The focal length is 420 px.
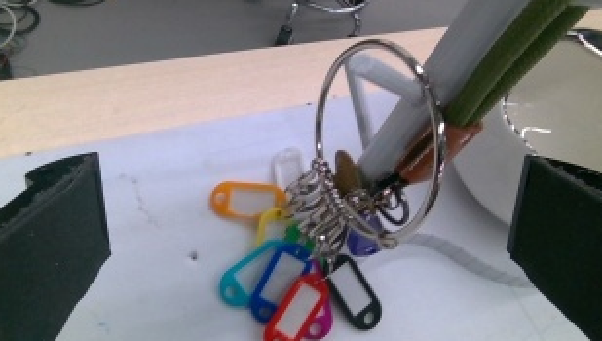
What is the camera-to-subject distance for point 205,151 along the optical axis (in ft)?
0.936

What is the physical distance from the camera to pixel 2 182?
23.6cm

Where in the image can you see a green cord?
(536, 32)

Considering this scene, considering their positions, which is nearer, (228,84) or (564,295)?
(564,295)

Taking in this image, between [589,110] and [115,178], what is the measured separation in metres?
0.322

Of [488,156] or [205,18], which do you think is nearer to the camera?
[488,156]

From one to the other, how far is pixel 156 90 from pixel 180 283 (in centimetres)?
15.7

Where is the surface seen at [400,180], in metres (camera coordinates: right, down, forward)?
(0.041, 0.004, 0.182)

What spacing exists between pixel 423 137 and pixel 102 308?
0.183 meters

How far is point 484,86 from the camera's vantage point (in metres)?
0.142

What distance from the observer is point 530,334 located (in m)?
0.283

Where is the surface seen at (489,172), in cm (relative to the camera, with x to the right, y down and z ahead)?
(11.1, 0.1, 26.1)

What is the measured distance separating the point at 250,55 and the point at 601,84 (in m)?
0.259

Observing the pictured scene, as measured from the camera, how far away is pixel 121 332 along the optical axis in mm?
217

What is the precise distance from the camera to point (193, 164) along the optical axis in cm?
27.7

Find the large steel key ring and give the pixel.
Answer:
(378, 143)

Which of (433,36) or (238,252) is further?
(433,36)

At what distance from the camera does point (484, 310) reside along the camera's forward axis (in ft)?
0.925

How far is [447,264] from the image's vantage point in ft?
0.959
